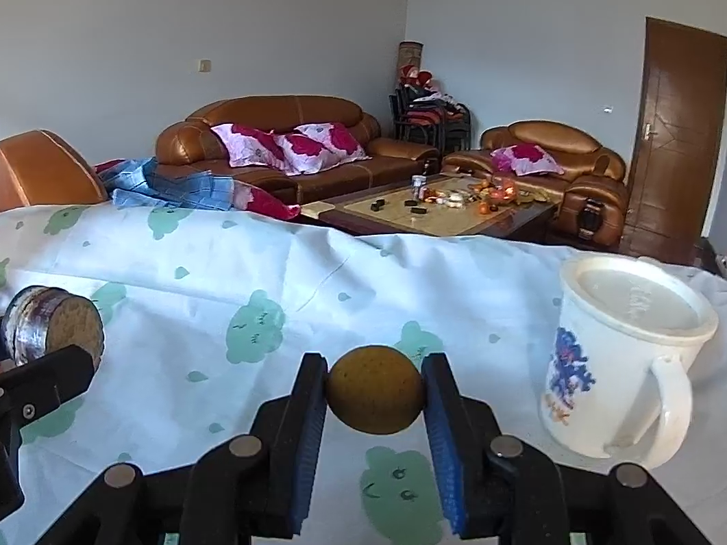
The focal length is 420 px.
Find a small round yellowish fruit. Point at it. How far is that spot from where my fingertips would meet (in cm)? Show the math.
Where the fingertips would meet: at (374, 373), depth ≈ 12.9 cm
Small round yellowish fruit: at (375, 389), depth ≈ 10.6 cm
Forward = object depth - fingertip depth = 10.6 - 12.9 = -2.3 cm
Right of the fingertips ≈ 0.0 cm
Down from the fingertips ≈ -0.2 cm
Distance = sqrt(forward^2 + right^2 + down^2) = sqrt((-2.3)^2 + 0.0^2 + (-0.2)^2) = 2.3 cm
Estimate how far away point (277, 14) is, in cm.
289.5
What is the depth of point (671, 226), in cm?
326.2
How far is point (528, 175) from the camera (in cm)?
306.6
